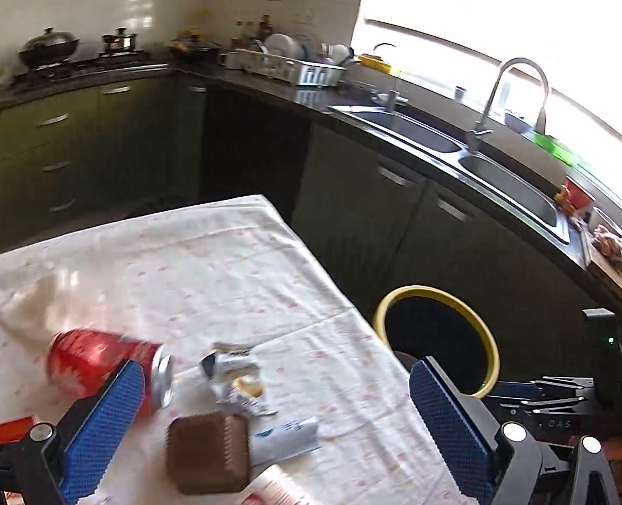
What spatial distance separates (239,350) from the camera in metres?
0.31

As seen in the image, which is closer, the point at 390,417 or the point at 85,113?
the point at 390,417

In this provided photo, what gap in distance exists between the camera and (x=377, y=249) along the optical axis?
972 mm

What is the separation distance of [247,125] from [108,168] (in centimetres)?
74.9

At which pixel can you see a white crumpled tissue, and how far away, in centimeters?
(33,303), 27.0 centimeters

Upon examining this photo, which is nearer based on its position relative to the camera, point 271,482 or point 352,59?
point 271,482

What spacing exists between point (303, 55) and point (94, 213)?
1.30 metres

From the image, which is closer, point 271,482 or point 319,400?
point 271,482

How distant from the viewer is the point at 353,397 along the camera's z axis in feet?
1.04

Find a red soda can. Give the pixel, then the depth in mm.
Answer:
(100, 359), 219 mm

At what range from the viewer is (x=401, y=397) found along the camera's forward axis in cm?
32.9

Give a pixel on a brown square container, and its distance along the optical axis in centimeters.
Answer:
(209, 453), 19.8 centimeters

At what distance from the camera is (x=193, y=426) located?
21.5 centimetres

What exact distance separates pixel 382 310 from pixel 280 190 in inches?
30.18

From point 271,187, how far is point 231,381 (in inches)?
38.49

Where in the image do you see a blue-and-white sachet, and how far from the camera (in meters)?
(289, 437), 0.244 meters

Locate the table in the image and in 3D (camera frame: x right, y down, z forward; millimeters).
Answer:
(223,253), at (-120, 0, 441)

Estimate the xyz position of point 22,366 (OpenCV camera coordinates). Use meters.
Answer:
(-0.297, 0.115, 0.227)

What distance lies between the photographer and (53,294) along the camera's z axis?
0.884 ft

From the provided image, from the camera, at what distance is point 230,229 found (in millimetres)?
474

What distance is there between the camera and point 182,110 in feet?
4.56

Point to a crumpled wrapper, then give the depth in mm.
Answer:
(236, 375), 282 mm

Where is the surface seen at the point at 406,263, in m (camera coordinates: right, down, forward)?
(0.276, 0.028, 0.922)
